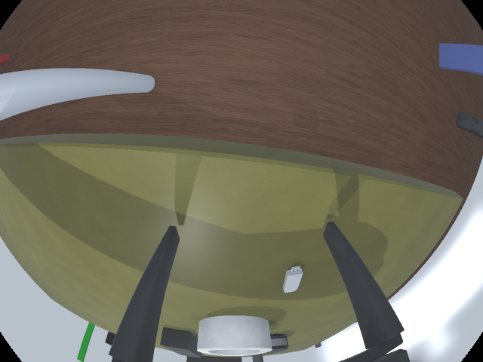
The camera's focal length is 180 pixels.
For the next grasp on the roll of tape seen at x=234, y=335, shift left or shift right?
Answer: Left.
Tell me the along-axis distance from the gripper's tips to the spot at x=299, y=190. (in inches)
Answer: 0.4 in.
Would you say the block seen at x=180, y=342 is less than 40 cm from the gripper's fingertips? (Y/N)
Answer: Y.
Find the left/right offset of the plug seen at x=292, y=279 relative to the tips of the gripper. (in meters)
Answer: Right by 0.037 m.
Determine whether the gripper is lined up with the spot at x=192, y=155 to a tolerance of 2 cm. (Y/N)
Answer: N.
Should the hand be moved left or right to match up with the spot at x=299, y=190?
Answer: Right.
